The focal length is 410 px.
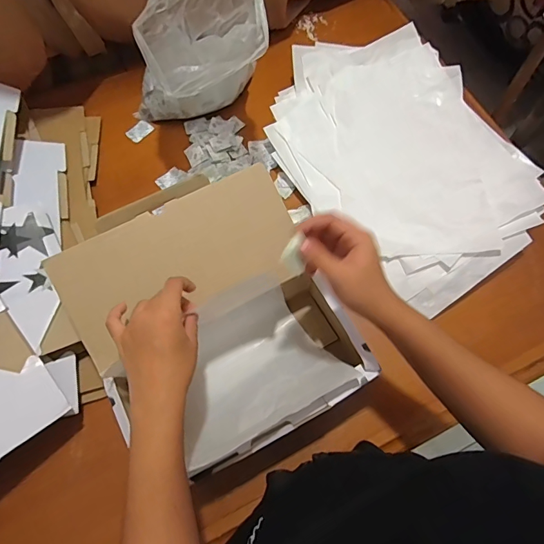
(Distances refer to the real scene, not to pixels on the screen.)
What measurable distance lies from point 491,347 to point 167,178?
0.552 m

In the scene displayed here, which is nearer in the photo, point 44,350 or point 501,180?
point 44,350

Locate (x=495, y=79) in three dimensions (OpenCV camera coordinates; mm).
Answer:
(902, -777, 1645)

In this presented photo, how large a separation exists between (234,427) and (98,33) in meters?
0.650

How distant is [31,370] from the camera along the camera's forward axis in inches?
19.04

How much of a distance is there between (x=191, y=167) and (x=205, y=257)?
240 millimetres

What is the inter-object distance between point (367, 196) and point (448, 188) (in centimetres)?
12.5

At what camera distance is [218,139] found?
2.202ft

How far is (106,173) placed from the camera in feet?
2.169

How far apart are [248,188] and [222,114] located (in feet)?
0.913

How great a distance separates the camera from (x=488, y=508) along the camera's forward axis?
0.404 m

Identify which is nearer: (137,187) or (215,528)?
(215,528)

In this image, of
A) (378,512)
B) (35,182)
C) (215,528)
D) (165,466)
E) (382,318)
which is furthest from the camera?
(35,182)

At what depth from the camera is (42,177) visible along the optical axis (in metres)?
0.613

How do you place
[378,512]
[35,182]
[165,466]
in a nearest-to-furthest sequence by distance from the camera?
[165,466]
[378,512]
[35,182]

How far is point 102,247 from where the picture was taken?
46.4 centimetres

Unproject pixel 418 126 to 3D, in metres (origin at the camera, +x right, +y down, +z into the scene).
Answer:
(0.235, -0.233, 0.653)

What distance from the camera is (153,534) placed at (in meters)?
0.316

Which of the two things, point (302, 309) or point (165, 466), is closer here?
point (165, 466)

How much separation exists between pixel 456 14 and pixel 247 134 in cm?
156.0

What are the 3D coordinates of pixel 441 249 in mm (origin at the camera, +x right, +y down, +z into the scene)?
(241, -32, 578)

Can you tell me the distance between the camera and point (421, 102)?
0.667 m

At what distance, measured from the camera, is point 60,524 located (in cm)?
51.6
